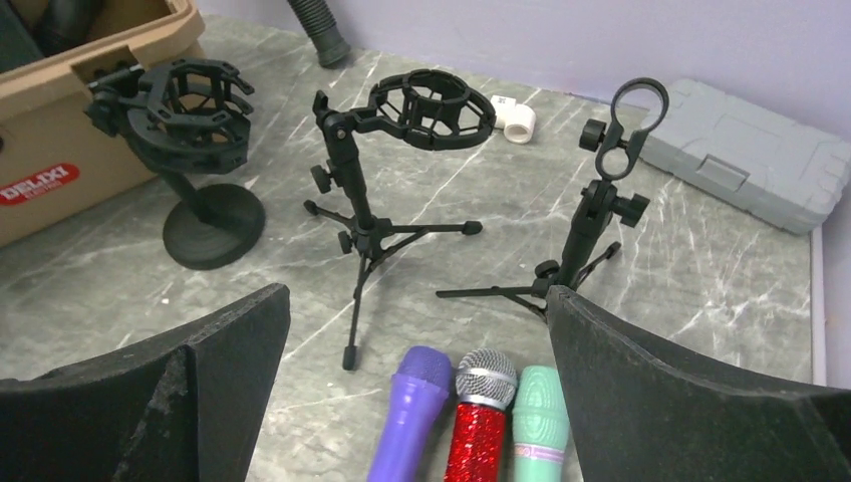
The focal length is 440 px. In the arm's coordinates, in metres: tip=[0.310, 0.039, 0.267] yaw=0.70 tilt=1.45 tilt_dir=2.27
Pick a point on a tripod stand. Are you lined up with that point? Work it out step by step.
Tripod stand: pixel (187, 140)
Where the gripper would land if lowered straight down: (443, 429)
Error right in the image ~ -0.188 m
Error up in the image ~ 0.178 m
Image right, in the arm's axes = (cos(yaw), sin(yaw)) = (cos(0.70), sin(0.70)) = (0.765, 0.644)
Image up, in the arm's axes = (-sin(yaw), cos(yaw)) = (-0.644, 0.765)
Move = error right * image right + error up * image up = -0.188 * (0.765, 0.644) + 0.178 * (-0.644, 0.765) = (-0.258, 0.015) m
Target = tip + move = (0.310, 0.039) + (-0.258, 0.015) = (0.052, 0.054) m
Length of the move = sqrt((-0.258)**2 + 0.015**2) = 0.258 m
Lined up (within 0.02 m)? 0.258 >= 0.02, so no
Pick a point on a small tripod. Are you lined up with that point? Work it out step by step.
Small tripod: pixel (601, 205)
Where the gripper would land if lowered straight down: (443, 429)
Error right in the image ~ 0.100 m
Error up in the image ~ 0.087 m
Image right, in the arm's axes = (cos(yaw), sin(yaw)) = (cos(0.70), sin(0.70)) = (0.765, 0.644)
Image up, in the arm's axes = (-sin(yaw), cos(yaw)) = (-0.644, 0.765)
Move = error right * image right + error up * image up = 0.100 * (0.765, 0.644) + 0.087 * (-0.644, 0.765) = (0.020, 0.131) m
Target = tip + move = (0.310, 0.039) + (0.020, 0.131) = (0.330, 0.170) m
Length of the move = sqrt(0.020**2 + 0.131**2) = 0.133 m
Lined up (within 0.02 m)? 0.133 >= 0.02, so no
